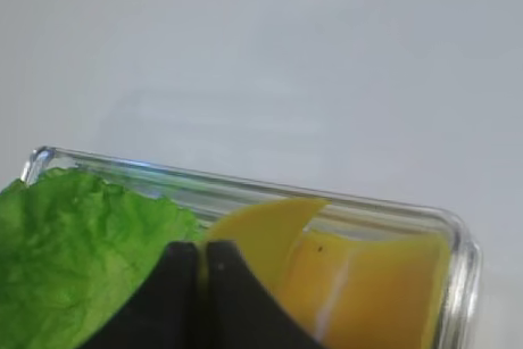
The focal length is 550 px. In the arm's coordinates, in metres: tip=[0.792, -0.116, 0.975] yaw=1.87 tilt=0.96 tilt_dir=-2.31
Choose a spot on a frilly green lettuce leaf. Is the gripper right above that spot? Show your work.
Frilly green lettuce leaf: pixel (47, 271)
Spot straight below the gripper: (346, 325)
Error right in the image ~ -0.135 m
Error up in the image ~ 0.032 m
Image right, in the arm's axes = (cos(yaw), sin(yaw)) = (cos(1.87), sin(1.87)) = (-0.295, 0.956)
Image up, in the arm's axes = (-sin(yaw), cos(yaw)) = (-0.956, -0.295)
Move = error right * image right + error up * image up = -0.135 * (-0.295, 0.956) + 0.032 * (-0.956, -0.295) = (0.009, -0.139) m
Goal = tip + move = (0.792, -0.116) + (0.009, -0.139) = (0.801, -0.255) m
Length of the move = sqrt(0.009**2 + (-0.139)**2) = 0.139 m
Lined up (within 0.02 m)? 0.139 >= 0.02, so no
